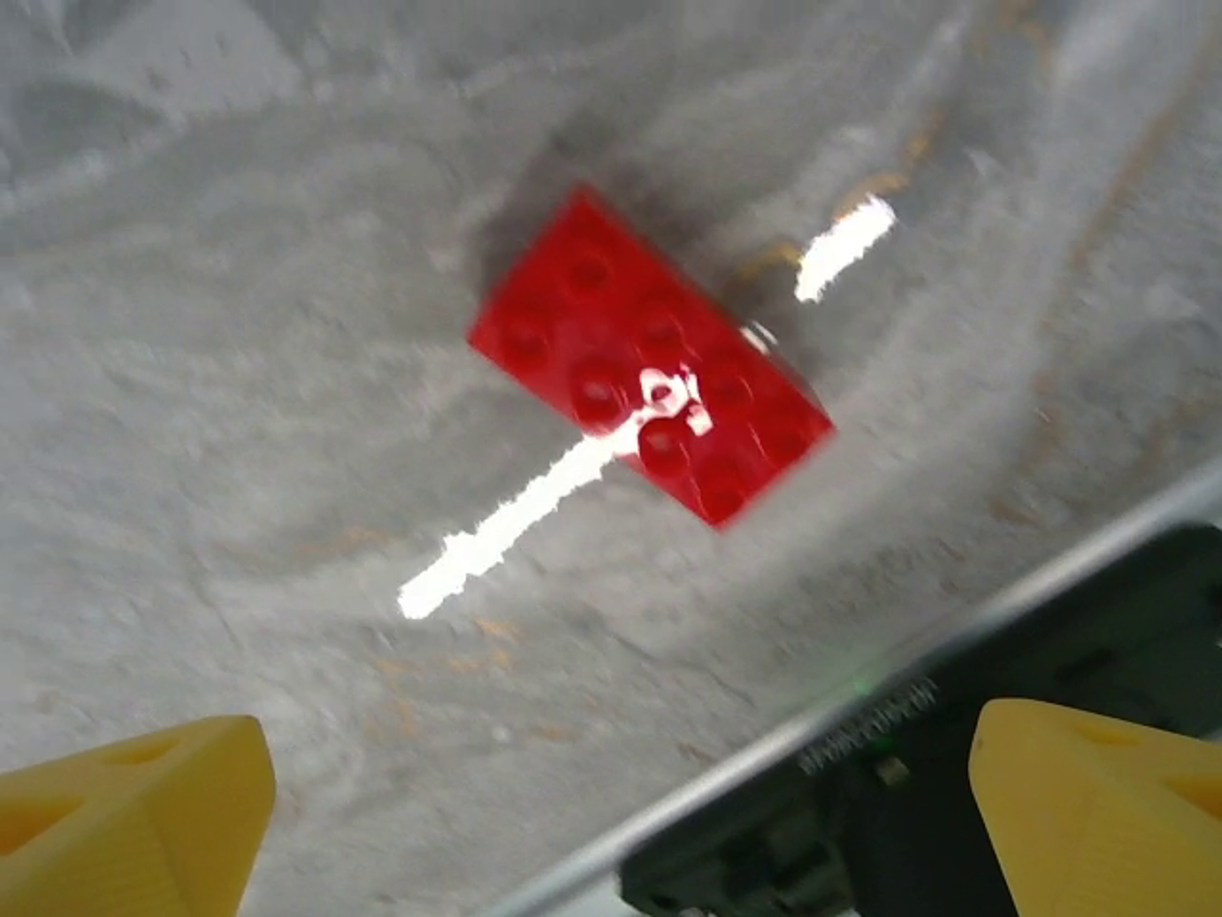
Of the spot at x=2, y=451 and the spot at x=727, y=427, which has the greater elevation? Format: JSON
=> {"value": "spot at x=727, y=427"}
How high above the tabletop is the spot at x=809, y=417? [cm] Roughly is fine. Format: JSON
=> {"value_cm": 2}
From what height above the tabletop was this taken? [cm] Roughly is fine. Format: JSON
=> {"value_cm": 14}
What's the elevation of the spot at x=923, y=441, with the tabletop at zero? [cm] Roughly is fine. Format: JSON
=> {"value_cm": 0}
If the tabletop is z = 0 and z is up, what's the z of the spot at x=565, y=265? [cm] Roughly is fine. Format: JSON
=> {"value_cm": 2}
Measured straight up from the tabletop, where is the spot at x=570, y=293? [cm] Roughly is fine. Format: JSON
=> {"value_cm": 2}
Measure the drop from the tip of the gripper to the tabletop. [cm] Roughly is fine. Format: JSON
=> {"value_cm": 8}
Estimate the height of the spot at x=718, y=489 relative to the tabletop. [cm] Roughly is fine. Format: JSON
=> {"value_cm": 2}
